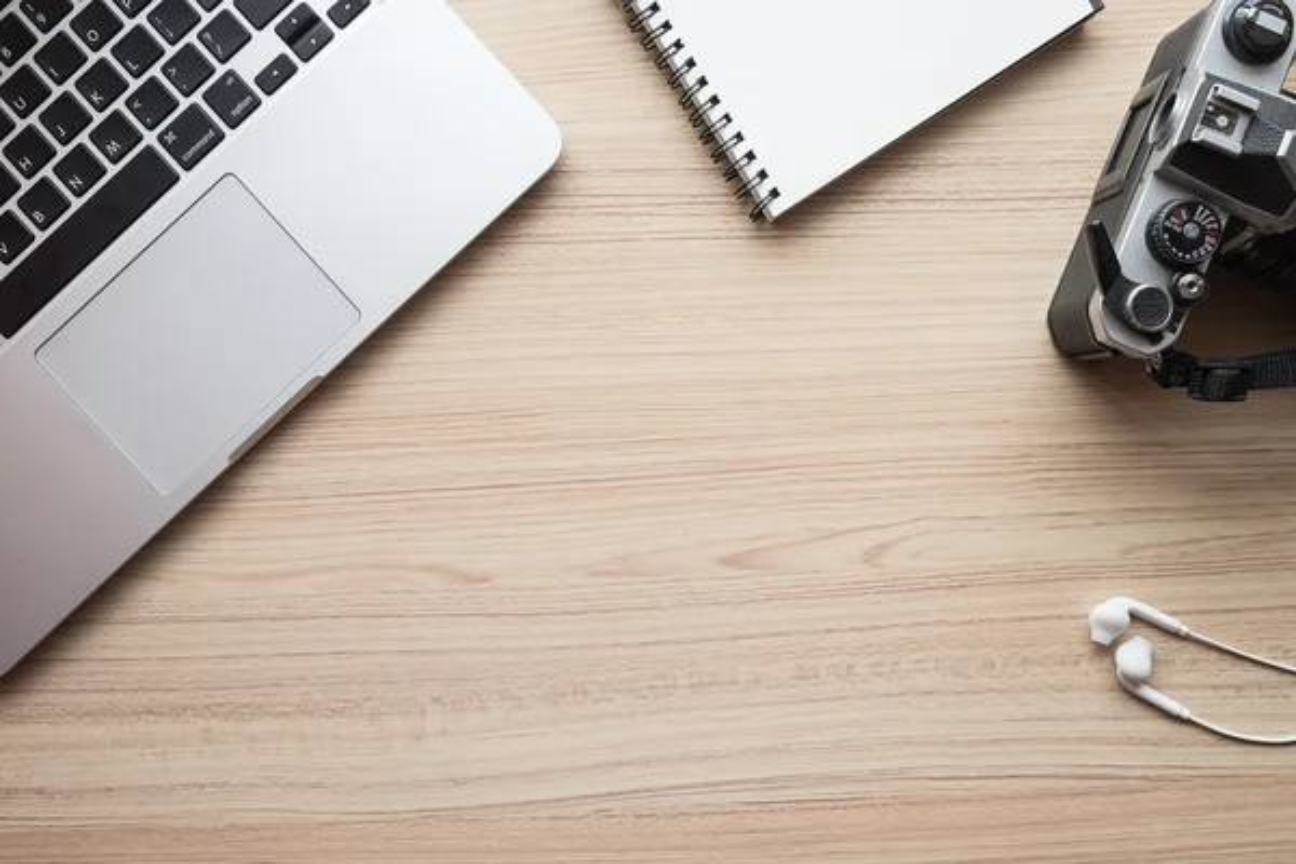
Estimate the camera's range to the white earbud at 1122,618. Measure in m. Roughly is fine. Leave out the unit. 0.82
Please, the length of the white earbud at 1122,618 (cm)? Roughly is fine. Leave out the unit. 4
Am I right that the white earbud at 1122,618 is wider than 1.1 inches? No
